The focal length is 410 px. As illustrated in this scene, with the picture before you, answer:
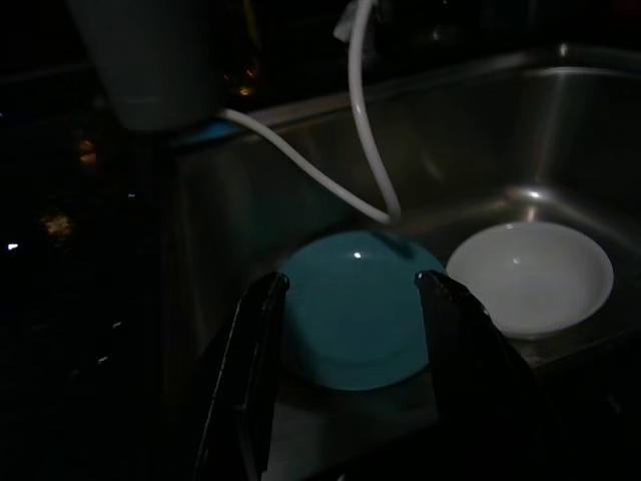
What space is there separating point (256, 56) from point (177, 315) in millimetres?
322

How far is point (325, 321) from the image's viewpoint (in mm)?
447

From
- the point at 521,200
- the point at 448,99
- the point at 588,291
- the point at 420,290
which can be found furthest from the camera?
the point at 521,200

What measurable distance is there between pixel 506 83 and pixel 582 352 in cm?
44.3

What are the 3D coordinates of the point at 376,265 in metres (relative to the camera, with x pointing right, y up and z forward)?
(0.066, -0.030, 0.500)

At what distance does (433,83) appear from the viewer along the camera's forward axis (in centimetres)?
47.6

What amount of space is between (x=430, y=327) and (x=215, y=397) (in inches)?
2.23

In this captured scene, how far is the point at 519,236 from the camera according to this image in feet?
1.565

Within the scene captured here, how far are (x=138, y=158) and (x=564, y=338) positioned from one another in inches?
17.02

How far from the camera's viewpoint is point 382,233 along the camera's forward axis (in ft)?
1.704

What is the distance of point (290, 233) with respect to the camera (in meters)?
0.504

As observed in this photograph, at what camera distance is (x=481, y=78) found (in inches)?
19.28

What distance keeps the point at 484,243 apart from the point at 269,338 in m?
0.448

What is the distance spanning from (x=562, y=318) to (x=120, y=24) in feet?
1.581

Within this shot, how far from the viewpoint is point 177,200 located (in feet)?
1.112

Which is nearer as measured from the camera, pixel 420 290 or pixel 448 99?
pixel 420 290

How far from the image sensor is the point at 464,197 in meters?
0.561

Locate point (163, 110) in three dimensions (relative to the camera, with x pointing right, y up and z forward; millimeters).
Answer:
(-146, 120, 374)

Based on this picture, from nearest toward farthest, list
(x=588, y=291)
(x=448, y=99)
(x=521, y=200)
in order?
(x=588, y=291), (x=448, y=99), (x=521, y=200)

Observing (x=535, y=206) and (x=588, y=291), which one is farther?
(x=535, y=206)

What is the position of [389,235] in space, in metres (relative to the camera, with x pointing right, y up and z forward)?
(0.084, 0.006, 0.518)

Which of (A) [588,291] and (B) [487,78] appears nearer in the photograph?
(A) [588,291]

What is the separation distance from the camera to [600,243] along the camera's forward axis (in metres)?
0.490
